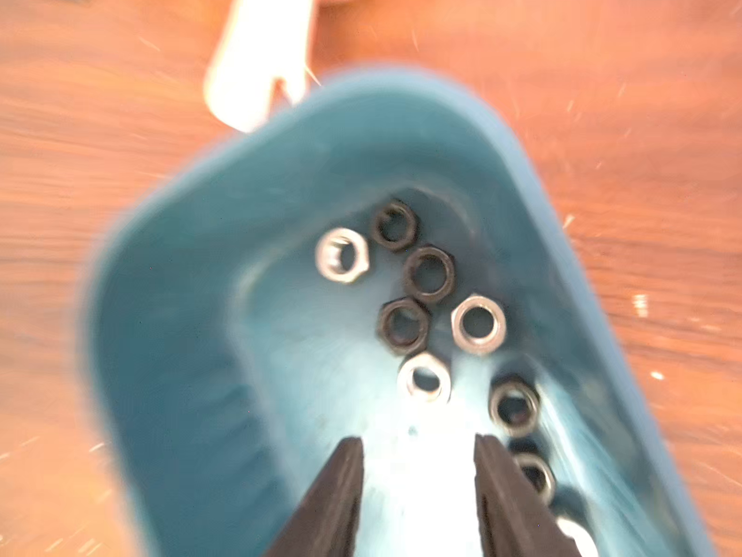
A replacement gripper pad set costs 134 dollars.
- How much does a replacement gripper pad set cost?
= 134 dollars
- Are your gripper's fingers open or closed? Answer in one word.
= Open
- How far do the fingertips need to slide left or right to match up with the nuts seen at (410, 275) in centimeters? Number only. Count left as positive.
= +0.3
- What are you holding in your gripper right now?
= I'm not holding anything; there is nothing between my fingers.
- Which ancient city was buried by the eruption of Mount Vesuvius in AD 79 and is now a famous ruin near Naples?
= Pompeii
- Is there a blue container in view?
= Yes, there is.
